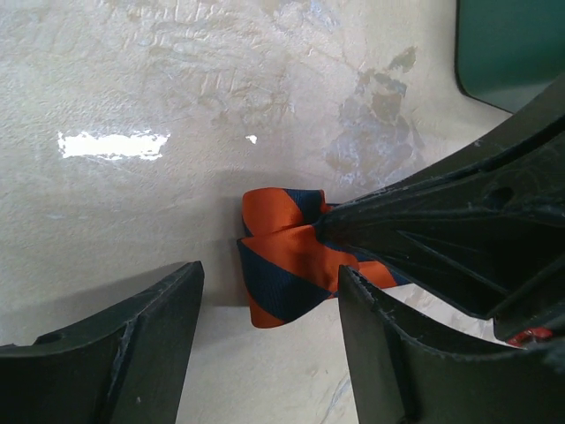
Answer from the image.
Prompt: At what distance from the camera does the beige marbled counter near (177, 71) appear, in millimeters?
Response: 147

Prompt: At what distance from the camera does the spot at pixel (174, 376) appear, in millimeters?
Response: 110

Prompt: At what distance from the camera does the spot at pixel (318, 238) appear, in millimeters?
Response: 158

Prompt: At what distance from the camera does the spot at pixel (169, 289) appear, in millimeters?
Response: 109

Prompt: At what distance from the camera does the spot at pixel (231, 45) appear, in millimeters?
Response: 161

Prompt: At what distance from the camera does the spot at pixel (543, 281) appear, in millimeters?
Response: 114

